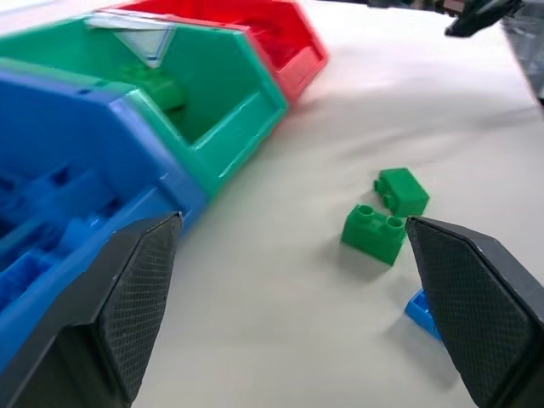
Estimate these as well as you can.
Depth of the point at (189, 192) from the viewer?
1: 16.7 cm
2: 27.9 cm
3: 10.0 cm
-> 1
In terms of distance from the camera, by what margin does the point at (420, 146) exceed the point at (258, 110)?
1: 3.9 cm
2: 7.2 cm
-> 1
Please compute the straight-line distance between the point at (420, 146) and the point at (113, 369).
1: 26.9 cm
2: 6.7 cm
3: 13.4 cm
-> 1
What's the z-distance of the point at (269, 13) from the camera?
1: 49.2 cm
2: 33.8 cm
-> 2
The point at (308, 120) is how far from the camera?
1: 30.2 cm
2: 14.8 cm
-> 1
